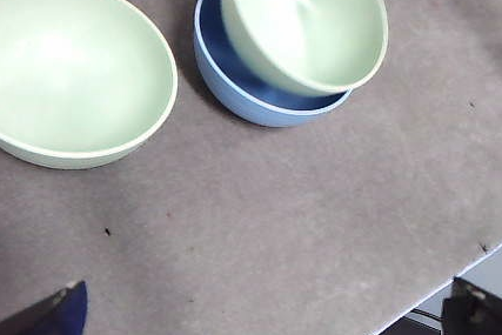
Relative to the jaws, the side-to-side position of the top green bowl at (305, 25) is 0.032 m to the right.
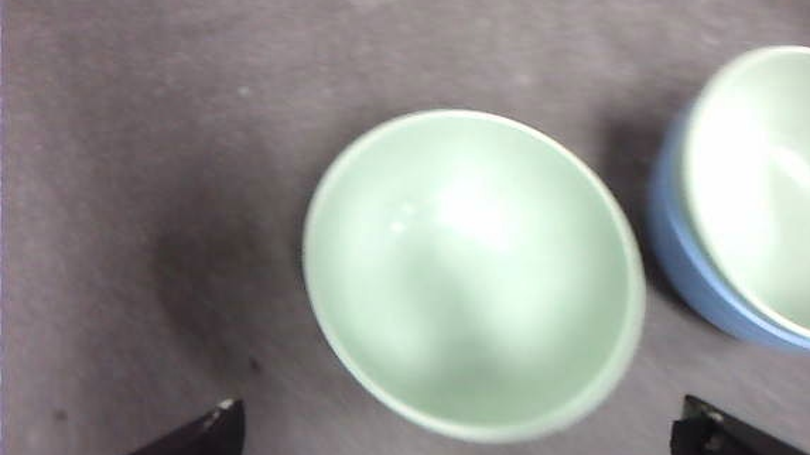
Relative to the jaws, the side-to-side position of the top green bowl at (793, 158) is 0.182 m to the right.
